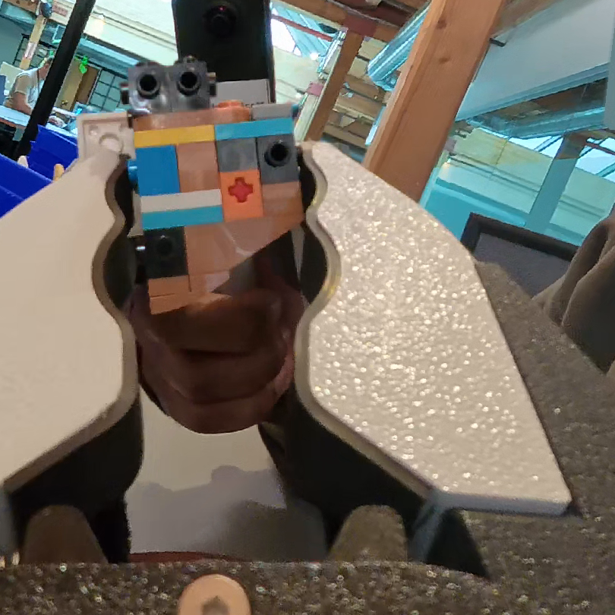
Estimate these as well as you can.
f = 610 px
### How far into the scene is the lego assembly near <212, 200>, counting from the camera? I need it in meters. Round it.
0.11

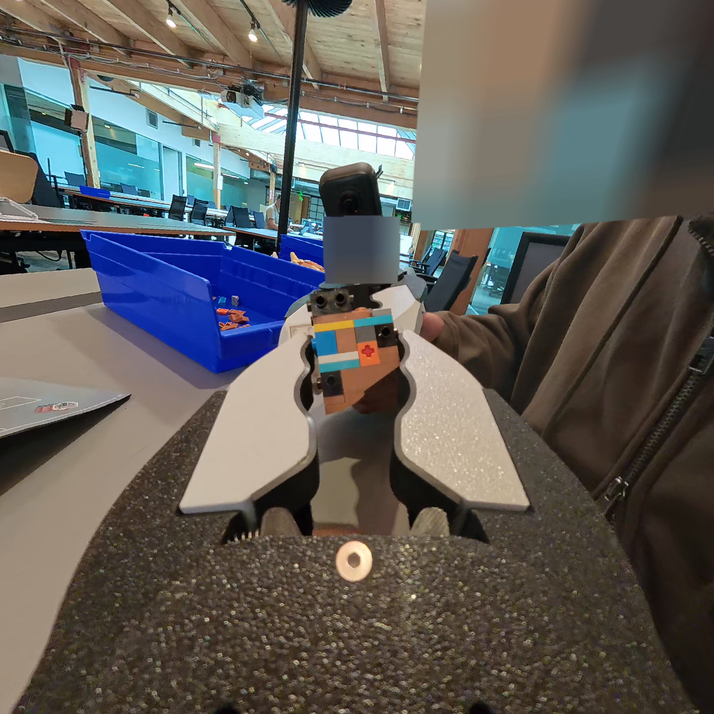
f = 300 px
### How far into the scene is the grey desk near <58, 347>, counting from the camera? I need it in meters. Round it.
0.31

